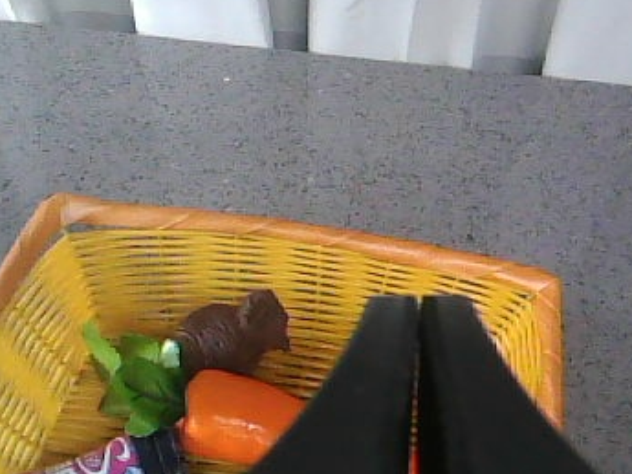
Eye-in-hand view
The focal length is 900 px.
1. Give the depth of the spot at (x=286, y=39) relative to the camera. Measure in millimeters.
703 millimeters from the camera.
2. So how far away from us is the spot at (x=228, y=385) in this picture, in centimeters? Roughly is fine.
46 centimeters, roughly.
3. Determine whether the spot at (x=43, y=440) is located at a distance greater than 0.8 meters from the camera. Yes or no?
no
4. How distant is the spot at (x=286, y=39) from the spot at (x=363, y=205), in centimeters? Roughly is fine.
The distance is about 18 centimeters.
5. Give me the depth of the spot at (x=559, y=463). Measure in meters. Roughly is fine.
Looks like 0.07 meters.
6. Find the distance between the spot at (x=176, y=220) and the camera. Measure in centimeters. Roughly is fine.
It's about 51 centimeters away.
